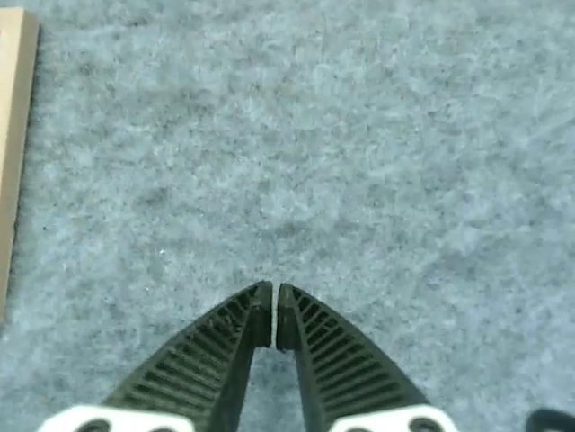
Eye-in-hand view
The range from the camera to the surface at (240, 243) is 139 millimetres.
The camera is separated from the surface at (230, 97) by 147 millimetres.
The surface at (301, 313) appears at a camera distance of 112 millimetres.
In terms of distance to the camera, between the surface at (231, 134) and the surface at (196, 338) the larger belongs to the surface at (231, 134).
